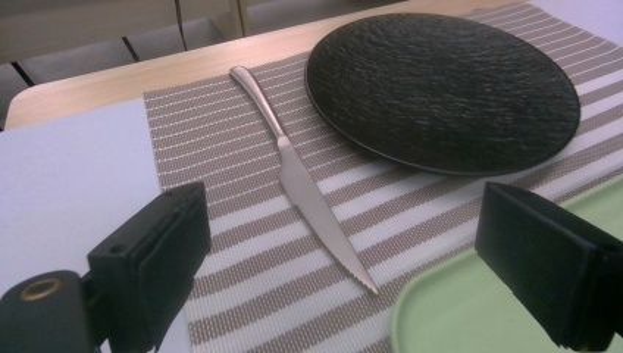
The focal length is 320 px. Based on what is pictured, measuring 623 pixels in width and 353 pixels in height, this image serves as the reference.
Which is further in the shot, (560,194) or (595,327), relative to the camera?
(560,194)

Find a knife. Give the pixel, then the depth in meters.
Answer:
(301, 177), 0.217 meters

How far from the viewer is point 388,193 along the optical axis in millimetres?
210

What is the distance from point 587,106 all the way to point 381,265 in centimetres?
23.3

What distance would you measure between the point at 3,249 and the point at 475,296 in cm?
26.8

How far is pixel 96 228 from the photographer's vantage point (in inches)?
7.66

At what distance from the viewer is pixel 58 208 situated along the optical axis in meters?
0.203

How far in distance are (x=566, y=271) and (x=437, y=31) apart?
29.1cm

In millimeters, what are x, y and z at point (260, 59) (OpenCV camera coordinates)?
(-56, -128, 348)

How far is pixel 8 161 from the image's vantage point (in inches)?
9.02

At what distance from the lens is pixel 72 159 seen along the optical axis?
0.229m

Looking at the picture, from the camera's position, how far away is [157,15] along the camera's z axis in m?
1.074

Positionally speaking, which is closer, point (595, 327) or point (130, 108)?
point (595, 327)

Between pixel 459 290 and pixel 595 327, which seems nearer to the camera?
pixel 595 327

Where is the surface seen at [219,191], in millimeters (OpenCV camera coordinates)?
(-61, 10, 211)

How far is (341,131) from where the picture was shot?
21.4 centimetres

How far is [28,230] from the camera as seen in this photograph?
0.194 m

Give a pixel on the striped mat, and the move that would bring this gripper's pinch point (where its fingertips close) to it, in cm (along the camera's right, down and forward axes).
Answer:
(221, 147), offset (-7.7, -2.9, 12.3)

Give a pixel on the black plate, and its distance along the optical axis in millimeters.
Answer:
(441, 88), 263 millimeters

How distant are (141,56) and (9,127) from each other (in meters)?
1.310

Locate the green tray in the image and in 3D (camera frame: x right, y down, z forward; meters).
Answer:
[476,315], at (0.084, 0.071, 0.161)
